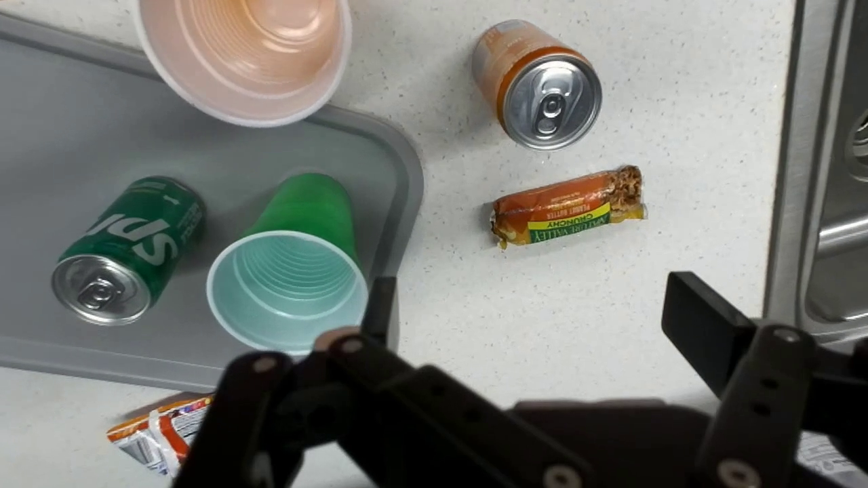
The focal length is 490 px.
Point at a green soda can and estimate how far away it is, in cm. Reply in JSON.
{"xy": [116, 266], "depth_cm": 28.9}
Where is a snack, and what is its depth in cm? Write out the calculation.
Pixel: (540, 214)
Edge pixels: (492, 224), (640, 191)
Apparent span = √((640 - 492)² + (224 - 191)²) = 152 px
Physical span ≈ 12.2 cm
Depth = focal length × physical span / apparent span = 490 × 12.2 / 152 = 39.3 cm
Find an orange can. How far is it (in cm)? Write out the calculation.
Pixel: (538, 82)
Edge pixels: (493, 109), (581, 55)
Apparent span = √((581 - 493)² + (109 - 55)²) = 103 px
Physical span ≈ 5.2 cm
Depth = focal length × physical span / apparent span = 490 × 5.2 / 103 = 24.7 cm
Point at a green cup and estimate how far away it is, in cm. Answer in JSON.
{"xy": [287, 287], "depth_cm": 35.2}
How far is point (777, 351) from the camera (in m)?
0.10
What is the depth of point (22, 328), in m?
0.43
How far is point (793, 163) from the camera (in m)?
0.42
